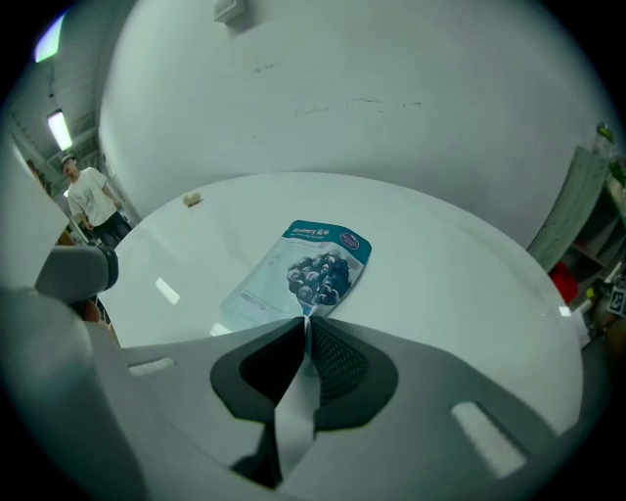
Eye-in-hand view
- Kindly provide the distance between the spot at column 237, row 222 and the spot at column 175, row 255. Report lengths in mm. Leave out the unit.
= 124
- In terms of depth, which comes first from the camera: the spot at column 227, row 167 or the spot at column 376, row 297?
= spot at column 376, row 297
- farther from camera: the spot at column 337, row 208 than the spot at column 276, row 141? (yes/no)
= No
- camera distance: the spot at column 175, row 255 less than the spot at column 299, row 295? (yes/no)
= No
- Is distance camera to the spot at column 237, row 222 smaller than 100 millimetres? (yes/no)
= No
